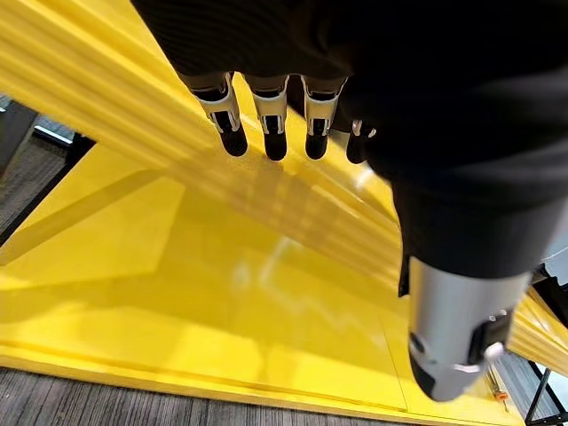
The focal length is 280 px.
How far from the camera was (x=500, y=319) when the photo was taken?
0.215ft

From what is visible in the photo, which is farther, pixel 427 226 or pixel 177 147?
pixel 177 147

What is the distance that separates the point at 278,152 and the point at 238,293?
0.438m

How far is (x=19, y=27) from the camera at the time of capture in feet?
0.333

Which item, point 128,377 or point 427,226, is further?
point 128,377

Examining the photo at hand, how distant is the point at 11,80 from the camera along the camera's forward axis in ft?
0.373

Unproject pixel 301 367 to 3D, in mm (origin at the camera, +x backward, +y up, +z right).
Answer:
(-553, -276, 23)

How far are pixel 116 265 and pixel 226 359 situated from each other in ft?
0.755

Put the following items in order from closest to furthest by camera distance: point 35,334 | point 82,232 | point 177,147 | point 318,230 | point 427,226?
point 427,226 → point 177,147 → point 318,230 → point 35,334 → point 82,232

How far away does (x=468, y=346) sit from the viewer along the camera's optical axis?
0.070m

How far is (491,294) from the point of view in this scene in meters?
0.061

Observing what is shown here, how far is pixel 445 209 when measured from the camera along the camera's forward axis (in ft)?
0.181

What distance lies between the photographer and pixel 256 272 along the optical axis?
598 millimetres

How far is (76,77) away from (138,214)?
0.425 m

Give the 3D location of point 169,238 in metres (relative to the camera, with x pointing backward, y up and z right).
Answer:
(-0.513, -0.017, -0.221)

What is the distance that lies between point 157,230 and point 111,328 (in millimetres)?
183

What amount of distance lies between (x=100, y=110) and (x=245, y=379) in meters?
0.462

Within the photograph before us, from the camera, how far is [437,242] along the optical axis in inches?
2.38

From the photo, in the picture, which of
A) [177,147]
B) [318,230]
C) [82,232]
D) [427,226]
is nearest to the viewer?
[427,226]

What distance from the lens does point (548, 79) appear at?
0.132 ft

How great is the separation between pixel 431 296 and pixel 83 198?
537 mm

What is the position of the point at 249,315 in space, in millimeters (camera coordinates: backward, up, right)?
(-535, -166, -77)
